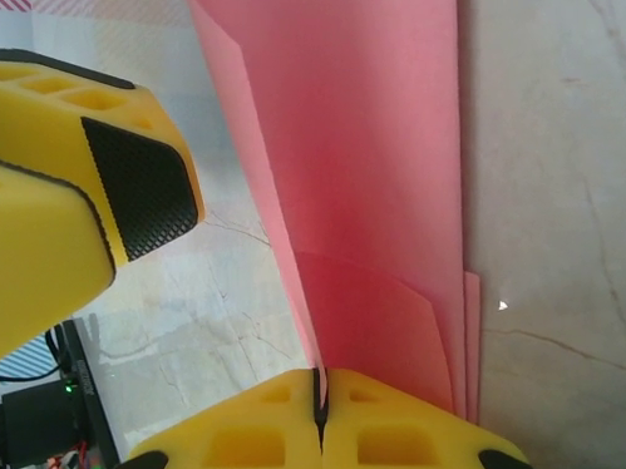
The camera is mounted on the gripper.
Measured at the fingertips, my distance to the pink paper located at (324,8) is 7.1cm.
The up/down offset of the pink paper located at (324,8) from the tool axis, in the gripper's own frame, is 6.6cm up.
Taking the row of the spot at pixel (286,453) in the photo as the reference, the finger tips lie above it.
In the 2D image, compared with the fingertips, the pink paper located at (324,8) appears higher.
